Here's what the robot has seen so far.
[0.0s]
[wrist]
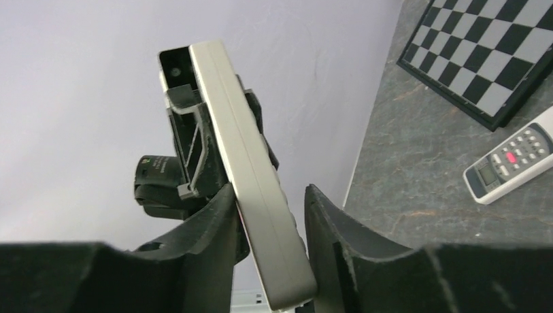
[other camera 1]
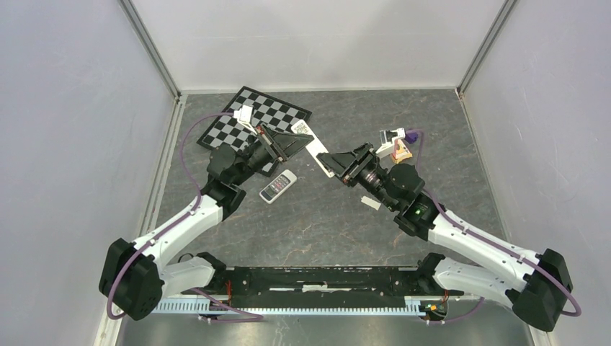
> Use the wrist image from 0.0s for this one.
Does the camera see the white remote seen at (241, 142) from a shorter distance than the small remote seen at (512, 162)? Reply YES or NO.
YES
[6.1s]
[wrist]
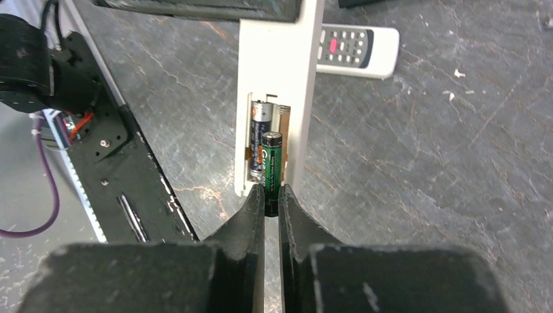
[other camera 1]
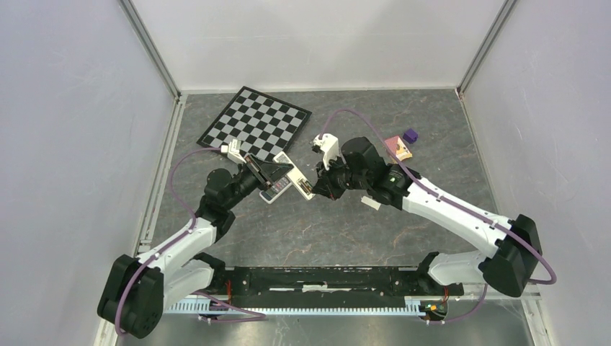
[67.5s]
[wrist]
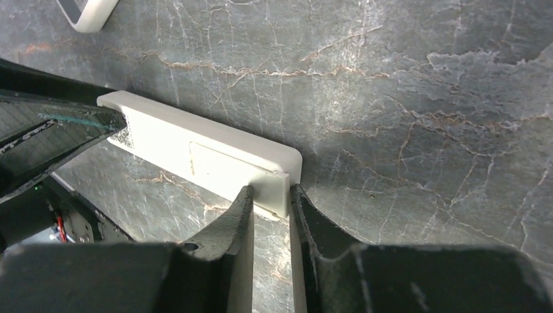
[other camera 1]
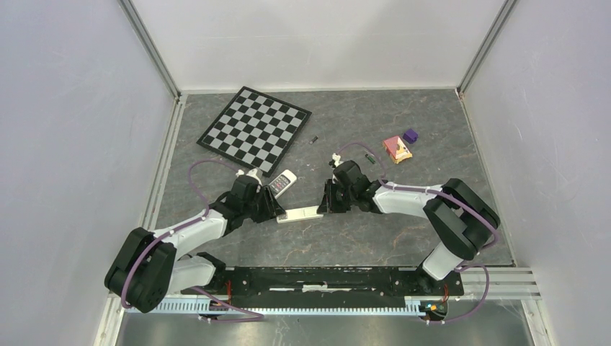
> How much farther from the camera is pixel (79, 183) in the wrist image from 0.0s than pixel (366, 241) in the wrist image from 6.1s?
0.378 m
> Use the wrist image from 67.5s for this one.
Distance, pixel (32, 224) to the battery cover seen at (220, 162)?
0.334 m
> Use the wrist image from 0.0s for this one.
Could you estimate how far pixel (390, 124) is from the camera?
0.635 m
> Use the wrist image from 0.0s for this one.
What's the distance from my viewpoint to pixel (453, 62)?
0.467 m
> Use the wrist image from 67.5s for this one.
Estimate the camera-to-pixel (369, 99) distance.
0.121 m
